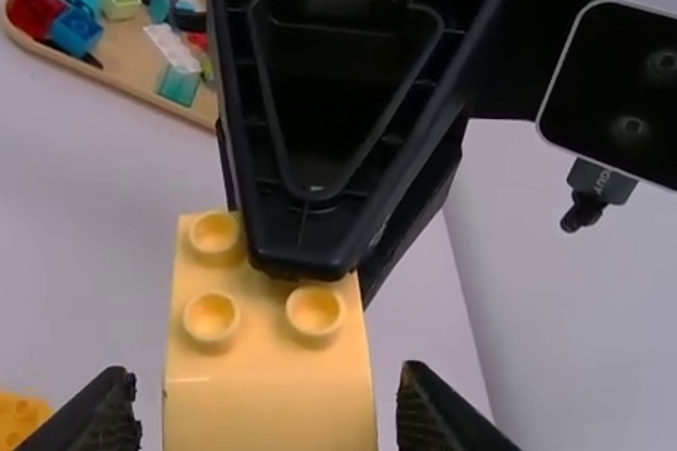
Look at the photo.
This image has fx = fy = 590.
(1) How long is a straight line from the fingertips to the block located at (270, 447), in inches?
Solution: 0.4 inches
